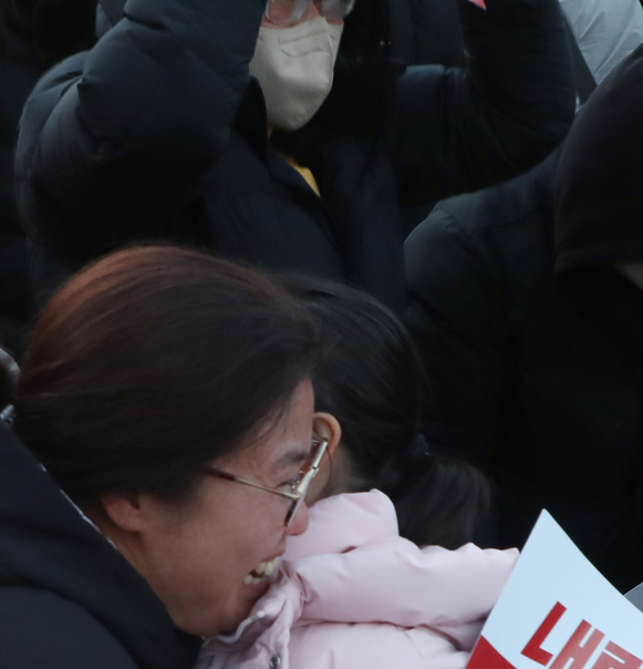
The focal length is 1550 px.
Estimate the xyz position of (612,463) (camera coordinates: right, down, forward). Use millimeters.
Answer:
(496, 221, 2646)

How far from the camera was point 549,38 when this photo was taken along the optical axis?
256 cm

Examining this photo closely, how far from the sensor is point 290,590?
4.69 ft

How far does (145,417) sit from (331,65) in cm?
125

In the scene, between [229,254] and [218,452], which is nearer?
[218,452]

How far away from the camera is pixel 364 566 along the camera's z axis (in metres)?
1.46

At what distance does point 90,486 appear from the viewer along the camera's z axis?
1341 millimetres

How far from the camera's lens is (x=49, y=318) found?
1398 millimetres

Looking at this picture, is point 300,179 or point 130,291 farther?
point 300,179

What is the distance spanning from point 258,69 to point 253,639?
1.20 m

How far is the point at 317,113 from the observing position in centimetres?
255

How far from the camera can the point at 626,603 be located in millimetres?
1603

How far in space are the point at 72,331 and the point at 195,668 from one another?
0.35 m

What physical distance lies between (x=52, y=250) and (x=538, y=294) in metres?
0.81

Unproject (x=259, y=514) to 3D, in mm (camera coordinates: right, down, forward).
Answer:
(-57, 164, 1405)

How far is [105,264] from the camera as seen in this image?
1416 millimetres

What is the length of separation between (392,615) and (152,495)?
277 mm

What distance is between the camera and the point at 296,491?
1.43m

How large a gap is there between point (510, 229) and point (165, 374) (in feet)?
4.66

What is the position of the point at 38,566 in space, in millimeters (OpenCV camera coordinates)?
(-230, 187, 1235)
